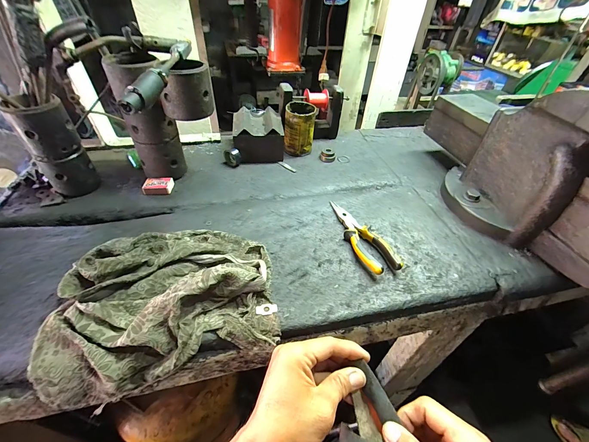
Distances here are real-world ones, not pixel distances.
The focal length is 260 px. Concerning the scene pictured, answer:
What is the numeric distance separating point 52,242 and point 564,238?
862 mm

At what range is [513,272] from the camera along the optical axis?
435 millimetres

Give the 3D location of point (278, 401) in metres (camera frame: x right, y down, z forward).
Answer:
(-0.015, 0.165, 0.237)

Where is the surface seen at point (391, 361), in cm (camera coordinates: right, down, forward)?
(23.3, 33.6, 62.1)

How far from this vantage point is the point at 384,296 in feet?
1.315

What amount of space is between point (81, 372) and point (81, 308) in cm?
7.8

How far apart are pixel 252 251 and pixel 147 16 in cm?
64.0

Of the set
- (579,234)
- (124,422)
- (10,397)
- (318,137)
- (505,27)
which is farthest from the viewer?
(505,27)

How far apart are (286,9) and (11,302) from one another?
92.3 centimetres

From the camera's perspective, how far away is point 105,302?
36.5 centimetres

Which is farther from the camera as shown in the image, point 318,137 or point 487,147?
point 318,137

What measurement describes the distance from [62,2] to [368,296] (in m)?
0.788

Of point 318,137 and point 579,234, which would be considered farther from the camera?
point 318,137

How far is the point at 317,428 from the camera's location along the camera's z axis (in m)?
0.228

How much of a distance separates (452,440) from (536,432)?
1234mm

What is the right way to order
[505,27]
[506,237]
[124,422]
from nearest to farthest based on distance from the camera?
[506,237] → [124,422] → [505,27]

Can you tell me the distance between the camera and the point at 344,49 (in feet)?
3.456

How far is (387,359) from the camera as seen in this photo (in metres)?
0.643

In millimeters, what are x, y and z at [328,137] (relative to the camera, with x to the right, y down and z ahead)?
(98, -242, 752)

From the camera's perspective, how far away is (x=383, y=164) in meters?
0.685

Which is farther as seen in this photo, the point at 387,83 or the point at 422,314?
the point at 387,83

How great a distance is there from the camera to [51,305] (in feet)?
1.248

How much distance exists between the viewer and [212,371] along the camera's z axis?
37.6 centimetres
